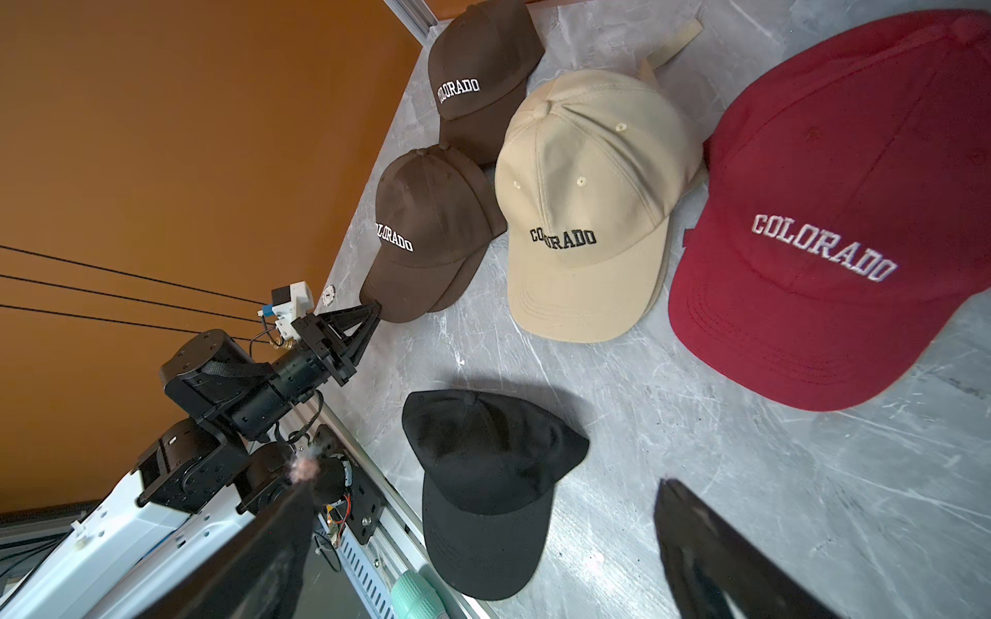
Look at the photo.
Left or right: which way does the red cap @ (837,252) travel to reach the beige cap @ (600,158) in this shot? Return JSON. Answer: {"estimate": "left"}
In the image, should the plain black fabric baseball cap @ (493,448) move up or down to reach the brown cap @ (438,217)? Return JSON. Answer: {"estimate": "up"}
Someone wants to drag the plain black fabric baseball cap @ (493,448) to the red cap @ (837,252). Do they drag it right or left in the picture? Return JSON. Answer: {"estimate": "right"}
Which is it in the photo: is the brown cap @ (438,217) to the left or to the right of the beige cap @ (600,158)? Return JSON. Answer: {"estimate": "left"}
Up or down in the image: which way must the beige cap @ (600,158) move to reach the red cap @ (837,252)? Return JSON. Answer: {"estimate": "down"}
